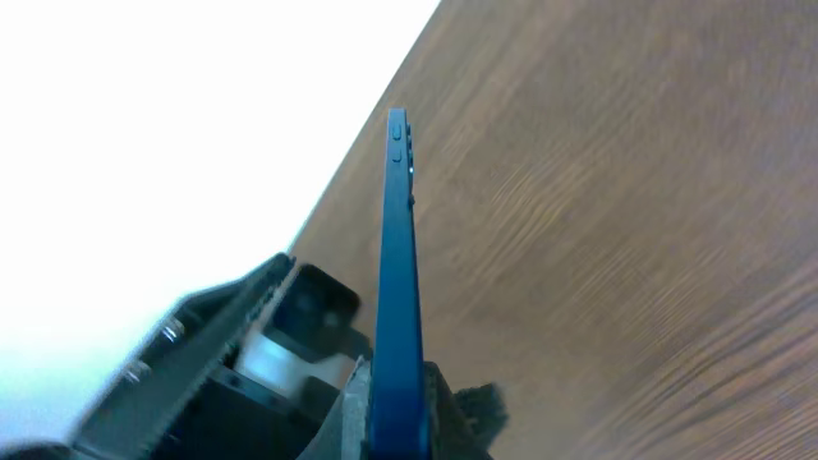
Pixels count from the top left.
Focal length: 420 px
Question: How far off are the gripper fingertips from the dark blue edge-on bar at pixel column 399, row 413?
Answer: 26 millimetres

